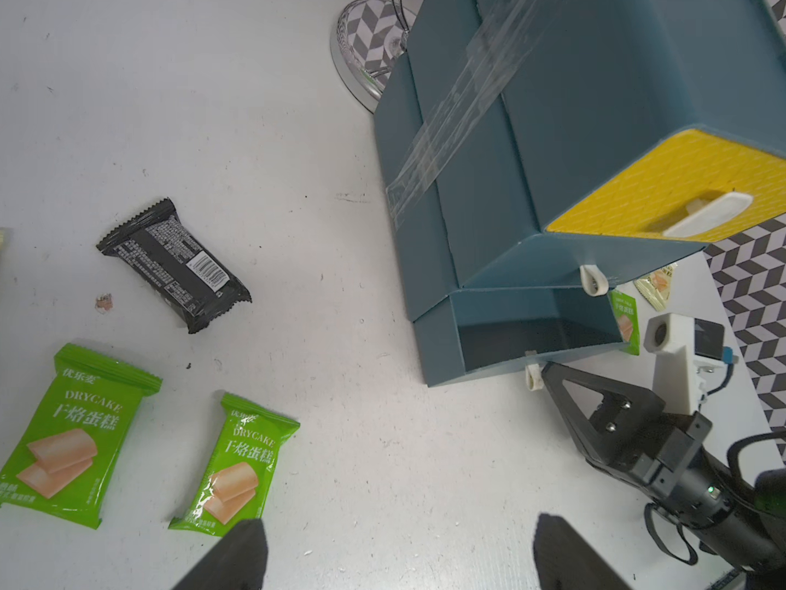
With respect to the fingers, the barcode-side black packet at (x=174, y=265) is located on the left.
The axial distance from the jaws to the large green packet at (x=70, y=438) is 0.088 meters.
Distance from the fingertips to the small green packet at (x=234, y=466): 0.166 meters.
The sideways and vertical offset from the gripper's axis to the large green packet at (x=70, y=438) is 0.164 meters left and 0.066 meters down.
